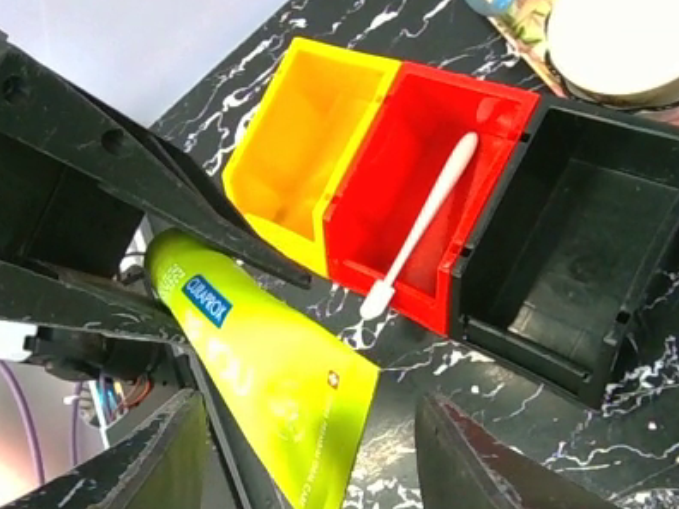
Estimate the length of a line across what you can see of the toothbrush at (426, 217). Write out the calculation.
Physical span ≈ 18.3 cm
Edge pixels: (365, 320), (476, 134)
Apparent span = sqrt((476 - 365)^2 + (320 - 134)^2) = 217 px
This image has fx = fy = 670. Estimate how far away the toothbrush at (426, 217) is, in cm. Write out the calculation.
Depth = focal length * physical span / apparent span = 670 * 18.3 / 217 = 56.5 cm
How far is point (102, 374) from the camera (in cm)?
64.9
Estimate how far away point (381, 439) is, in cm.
54.9
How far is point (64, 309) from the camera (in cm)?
21.2
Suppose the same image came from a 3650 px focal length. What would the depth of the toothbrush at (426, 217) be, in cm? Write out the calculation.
Depth = focal length * physical span / apparent span = 3650 * 18.3 / 217 = 307.8 cm
